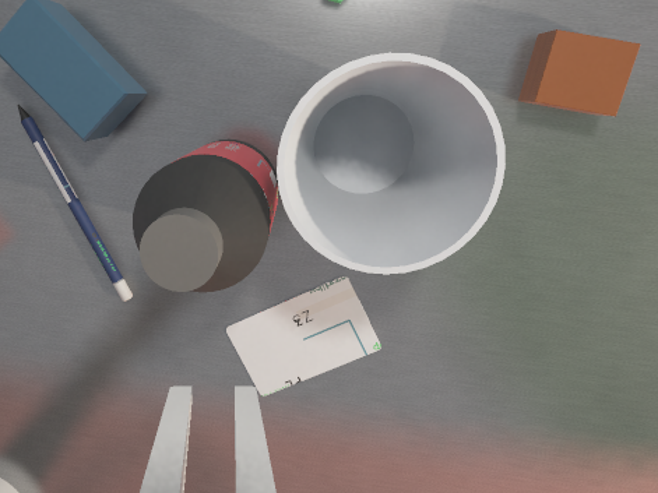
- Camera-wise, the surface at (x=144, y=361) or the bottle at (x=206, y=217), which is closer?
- the bottle at (x=206, y=217)
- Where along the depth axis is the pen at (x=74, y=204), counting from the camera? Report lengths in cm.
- 33.9 centimeters
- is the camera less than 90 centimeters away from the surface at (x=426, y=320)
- yes
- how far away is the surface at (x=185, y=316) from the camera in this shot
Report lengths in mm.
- 369 millimeters
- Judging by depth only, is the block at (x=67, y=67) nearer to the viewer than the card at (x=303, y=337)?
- yes
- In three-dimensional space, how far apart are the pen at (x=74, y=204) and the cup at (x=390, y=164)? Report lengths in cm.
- 19.4 centimeters
